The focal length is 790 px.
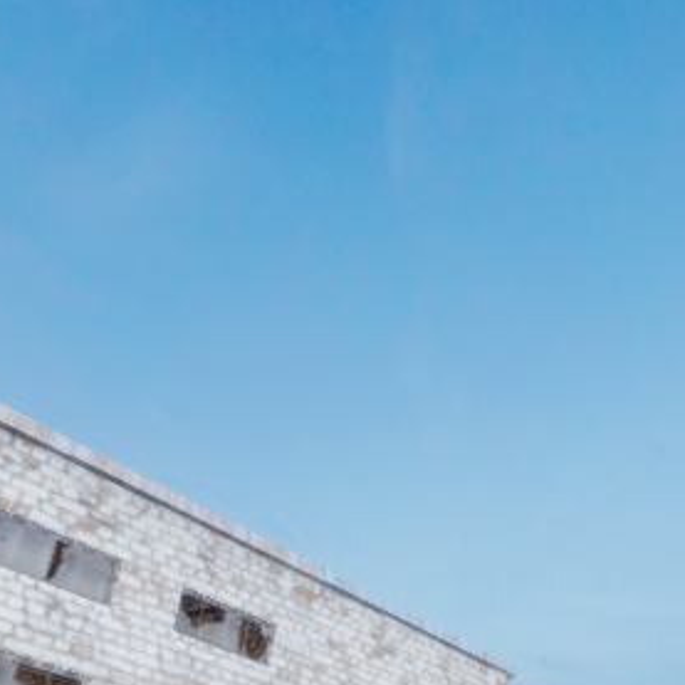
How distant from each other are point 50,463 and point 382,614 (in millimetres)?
10448

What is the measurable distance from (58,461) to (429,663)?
12645 millimetres

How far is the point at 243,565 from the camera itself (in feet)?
60.6

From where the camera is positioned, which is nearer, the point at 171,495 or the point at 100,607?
the point at 100,607

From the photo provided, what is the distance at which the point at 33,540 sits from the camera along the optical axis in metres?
21.4

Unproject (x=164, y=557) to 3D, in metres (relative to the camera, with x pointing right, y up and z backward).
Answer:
(-3.98, -4.91, -16.94)

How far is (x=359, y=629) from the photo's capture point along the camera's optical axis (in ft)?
67.5

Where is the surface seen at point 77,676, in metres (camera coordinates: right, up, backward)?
(-5.28, -6.69, -14.57)

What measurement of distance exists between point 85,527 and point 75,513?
37cm

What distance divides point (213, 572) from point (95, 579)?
7.89m

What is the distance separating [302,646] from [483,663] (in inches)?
320

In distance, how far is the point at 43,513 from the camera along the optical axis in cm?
1531

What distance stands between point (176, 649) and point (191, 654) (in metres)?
0.41

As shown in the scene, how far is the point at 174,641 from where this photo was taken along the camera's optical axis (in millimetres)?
16277

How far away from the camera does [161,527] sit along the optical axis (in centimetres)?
1719

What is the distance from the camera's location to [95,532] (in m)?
15.9

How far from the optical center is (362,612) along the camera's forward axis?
20878mm

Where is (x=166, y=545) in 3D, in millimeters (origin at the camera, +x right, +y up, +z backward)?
(-3955, -4665, -17105)

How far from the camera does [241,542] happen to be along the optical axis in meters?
18.5
